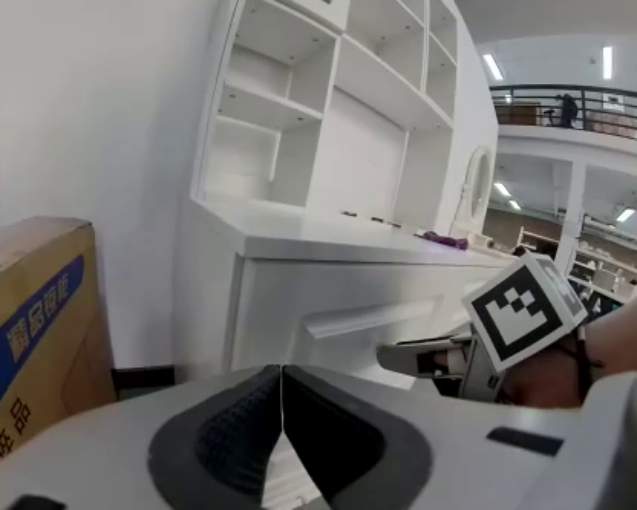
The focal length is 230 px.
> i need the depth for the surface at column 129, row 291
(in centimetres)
55.6
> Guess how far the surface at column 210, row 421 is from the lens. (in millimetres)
57
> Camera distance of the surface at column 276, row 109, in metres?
0.504
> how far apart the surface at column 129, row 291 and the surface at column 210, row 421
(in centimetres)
73.5
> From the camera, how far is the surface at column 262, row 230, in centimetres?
17.2
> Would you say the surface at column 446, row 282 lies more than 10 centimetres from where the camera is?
Yes
